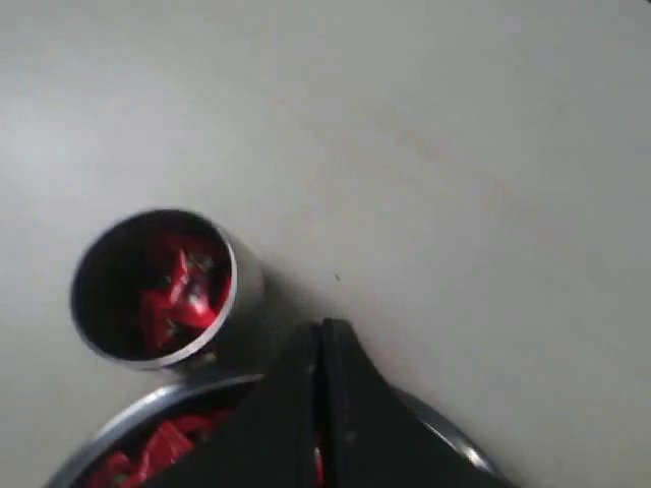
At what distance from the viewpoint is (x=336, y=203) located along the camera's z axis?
0.936ft

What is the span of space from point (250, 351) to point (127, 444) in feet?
0.229

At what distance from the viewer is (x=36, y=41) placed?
0.331 meters

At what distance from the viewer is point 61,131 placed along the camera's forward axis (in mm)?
309

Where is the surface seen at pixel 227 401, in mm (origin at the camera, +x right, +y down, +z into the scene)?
(-45, 84, 238)

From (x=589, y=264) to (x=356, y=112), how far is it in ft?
0.506

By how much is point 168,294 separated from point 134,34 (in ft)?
0.647

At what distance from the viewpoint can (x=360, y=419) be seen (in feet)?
0.248

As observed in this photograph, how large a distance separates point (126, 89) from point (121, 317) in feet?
0.527

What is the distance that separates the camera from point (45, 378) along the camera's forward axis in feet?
0.864

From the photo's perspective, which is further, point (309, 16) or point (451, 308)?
point (309, 16)

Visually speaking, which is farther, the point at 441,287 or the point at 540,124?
the point at 540,124

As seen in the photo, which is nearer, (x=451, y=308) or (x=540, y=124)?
(x=451, y=308)

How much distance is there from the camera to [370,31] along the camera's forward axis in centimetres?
31.9

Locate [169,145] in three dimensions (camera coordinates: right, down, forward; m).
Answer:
(-0.093, -0.046, 0.302)

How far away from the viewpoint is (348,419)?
7.6cm

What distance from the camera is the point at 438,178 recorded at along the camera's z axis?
0.941ft

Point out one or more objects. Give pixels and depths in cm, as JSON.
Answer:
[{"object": "cup", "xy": [243, 294], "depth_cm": 20.4}]
